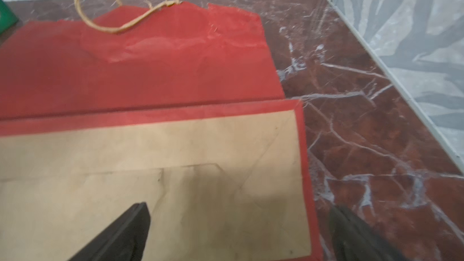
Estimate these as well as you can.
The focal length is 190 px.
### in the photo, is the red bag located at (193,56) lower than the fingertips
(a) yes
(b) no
b

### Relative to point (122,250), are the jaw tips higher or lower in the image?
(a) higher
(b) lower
a

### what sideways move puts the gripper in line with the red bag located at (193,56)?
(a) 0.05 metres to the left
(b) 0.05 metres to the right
a

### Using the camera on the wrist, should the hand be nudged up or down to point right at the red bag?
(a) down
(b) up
b

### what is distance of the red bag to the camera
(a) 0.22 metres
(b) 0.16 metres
a

